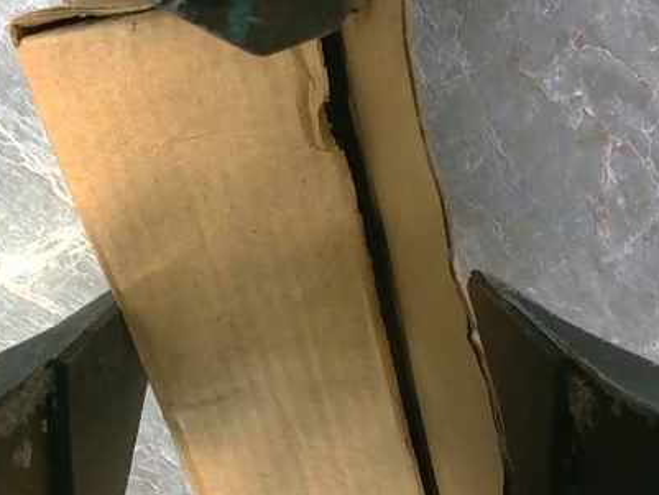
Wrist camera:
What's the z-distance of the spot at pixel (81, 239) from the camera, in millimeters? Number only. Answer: 211
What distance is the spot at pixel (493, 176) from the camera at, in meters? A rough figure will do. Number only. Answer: 0.22
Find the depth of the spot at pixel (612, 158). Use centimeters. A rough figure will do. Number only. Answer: 22
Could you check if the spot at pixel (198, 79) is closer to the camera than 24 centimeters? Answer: yes
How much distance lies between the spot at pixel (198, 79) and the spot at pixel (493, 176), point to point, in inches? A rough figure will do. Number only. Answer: 6
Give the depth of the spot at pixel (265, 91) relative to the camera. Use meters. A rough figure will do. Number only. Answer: 0.10
